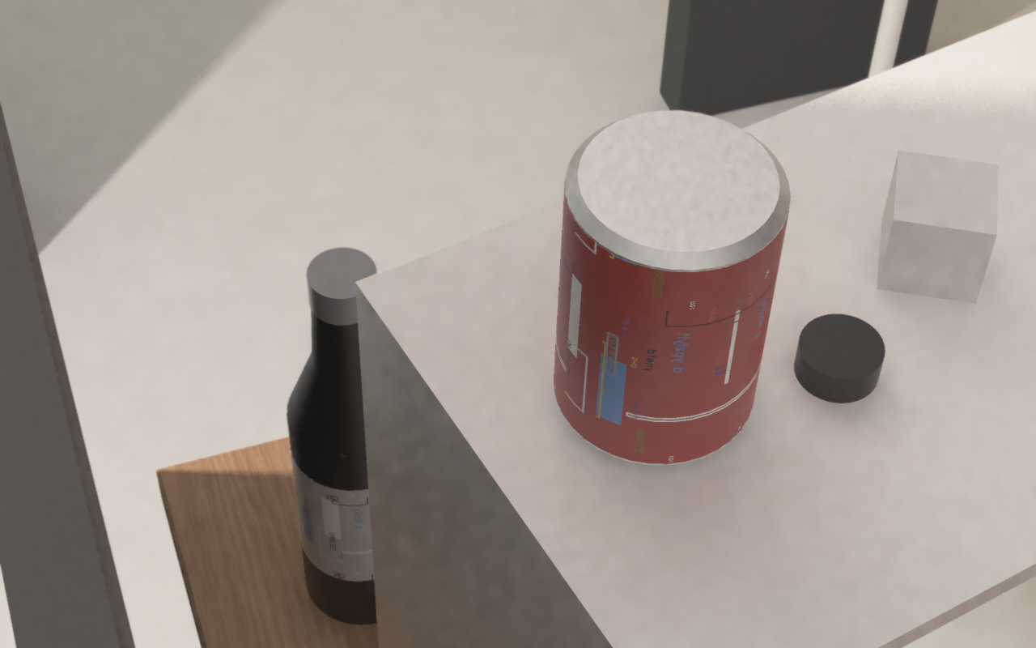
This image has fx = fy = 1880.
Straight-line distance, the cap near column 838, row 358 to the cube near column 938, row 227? about 64 mm
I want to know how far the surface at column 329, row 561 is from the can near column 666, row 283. about 373 mm
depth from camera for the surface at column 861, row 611 about 633 mm
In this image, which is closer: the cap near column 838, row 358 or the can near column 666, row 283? the can
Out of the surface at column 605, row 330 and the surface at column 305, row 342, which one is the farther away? the surface at column 305, row 342
